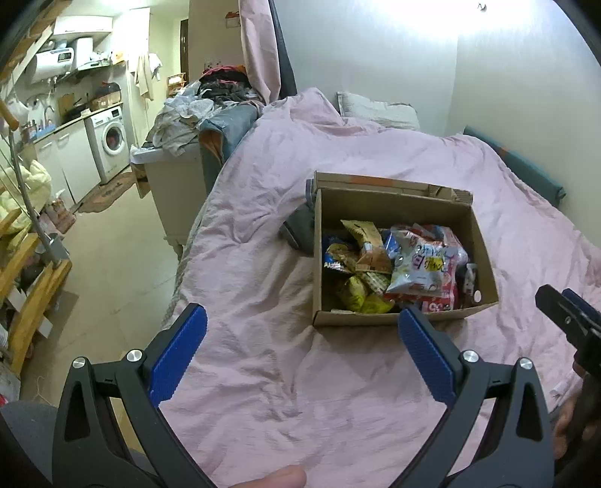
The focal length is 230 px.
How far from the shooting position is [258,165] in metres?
0.548

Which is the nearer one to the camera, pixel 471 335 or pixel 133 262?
pixel 471 335

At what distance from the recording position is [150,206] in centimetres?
143.8

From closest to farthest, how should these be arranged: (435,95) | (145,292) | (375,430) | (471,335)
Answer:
1. (375,430)
2. (471,335)
3. (145,292)
4. (435,95)

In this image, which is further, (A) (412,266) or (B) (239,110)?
(B) (239,110)

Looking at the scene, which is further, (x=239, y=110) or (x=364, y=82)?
(x=364, y=82)

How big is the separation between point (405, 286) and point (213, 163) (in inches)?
19.53

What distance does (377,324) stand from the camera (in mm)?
291

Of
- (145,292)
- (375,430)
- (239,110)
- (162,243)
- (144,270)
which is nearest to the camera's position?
(375,430)

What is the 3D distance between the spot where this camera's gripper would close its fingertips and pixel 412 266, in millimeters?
179

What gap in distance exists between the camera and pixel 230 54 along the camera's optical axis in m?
0.994

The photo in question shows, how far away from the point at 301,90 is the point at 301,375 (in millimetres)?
1697

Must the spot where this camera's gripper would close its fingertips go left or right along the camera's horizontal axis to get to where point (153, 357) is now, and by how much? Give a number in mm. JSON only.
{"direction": "left", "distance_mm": 53}

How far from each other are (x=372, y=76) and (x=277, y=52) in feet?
2.687

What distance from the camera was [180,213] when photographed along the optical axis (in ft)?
2.838

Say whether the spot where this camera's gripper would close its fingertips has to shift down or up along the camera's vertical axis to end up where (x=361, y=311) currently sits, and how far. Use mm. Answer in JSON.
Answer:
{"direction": "down", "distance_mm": 56}

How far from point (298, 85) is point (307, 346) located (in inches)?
65.32

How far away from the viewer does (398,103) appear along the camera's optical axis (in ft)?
4.675

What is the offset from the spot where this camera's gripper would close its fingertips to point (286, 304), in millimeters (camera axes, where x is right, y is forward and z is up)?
(-23, 208, -60)

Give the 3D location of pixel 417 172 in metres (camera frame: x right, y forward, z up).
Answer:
(0.414, 0.731, 0.248)

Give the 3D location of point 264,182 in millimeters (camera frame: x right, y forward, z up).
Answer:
(-89, 542, 143)

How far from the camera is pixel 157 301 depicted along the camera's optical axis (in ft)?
2.866

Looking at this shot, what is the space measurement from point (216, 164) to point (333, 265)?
39.4cm

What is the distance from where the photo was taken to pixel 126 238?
1175 mm

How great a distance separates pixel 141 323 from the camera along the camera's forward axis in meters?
0.787

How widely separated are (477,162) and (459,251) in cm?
92.5

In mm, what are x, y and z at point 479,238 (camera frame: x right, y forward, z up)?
(295, 304, 5)
